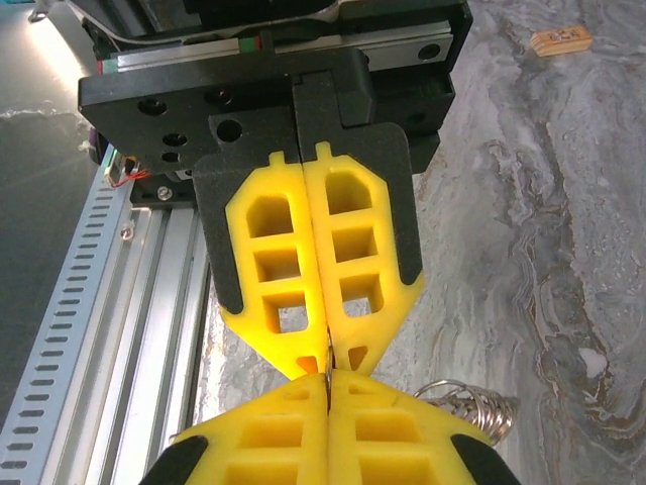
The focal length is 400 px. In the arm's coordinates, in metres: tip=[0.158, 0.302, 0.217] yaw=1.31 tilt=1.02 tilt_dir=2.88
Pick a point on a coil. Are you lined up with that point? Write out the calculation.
Coil: pixel (474, 405)
Going straight down, the gripper lands at: (332, 461)
Error right in the picture ≈ 0.099 m
Error up in the picture ≈ 0.032 m
Picture right, in the arm's axes = (cos(yaw), sin(yaw)) = (cos(1.31), sin(1.31)) = (0.258, 0.966)
Picture up, in the arm's axes = (-sin(yaw), cos(yaw)) = (-0.966, 0.258)
Move = error right · picture right + error up · picture up = 0.099 · (0.258, 0.966) + 0.032 · (-0.966, 0.258) = (-0.005, 0.104) m
New position = tip + move = (0.158, 0.302) + (-0.005, 0.104) = (0.153, 0.406) m
Distance to move = √((-0.005)² + 0.104²) = 0.104 m
Lined up (within 0.02 m)? 0.104 ≥ 0.02, so no
